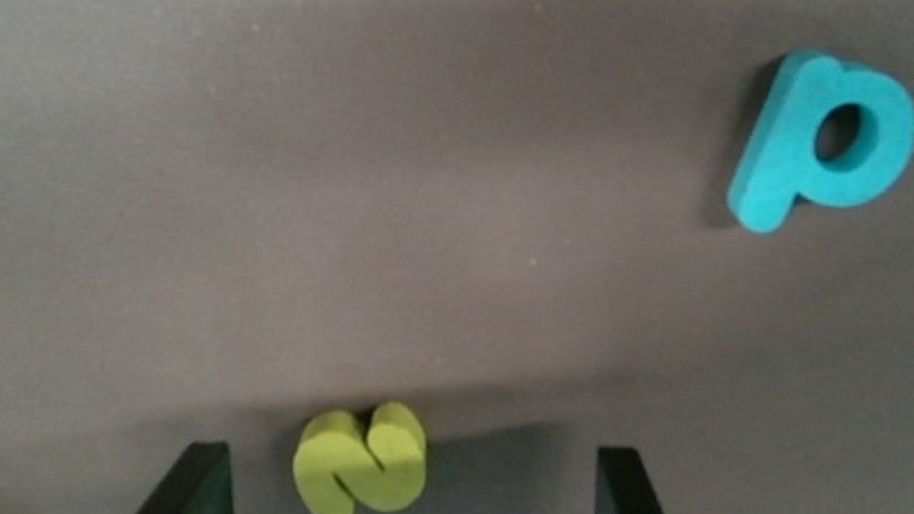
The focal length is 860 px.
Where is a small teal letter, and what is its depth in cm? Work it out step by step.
Location: (777, 169)
Edges: (754, 126), (892, 182)
Size in the image = √((892 − 754)² + (182 − 126)²) = 149 px
True size ≈ 2.5 cm
Distance from the camera = focal length × true size ÷ size in the image = 860 × 2.5 ÷ 149 = 14.4 cm
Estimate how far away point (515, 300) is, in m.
0.159
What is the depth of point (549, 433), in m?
0.167
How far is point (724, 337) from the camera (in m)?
0.161
